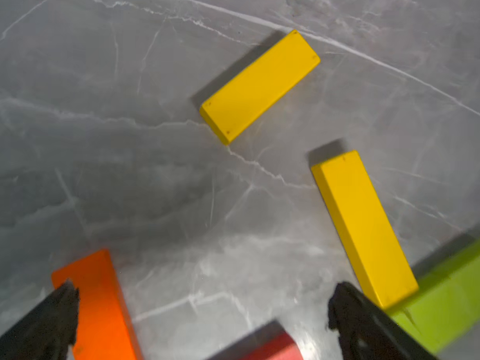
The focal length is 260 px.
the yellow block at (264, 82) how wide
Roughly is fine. 30 mm.
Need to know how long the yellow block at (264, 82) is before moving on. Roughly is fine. 93 mm.
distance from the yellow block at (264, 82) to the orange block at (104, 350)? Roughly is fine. 175 mm.
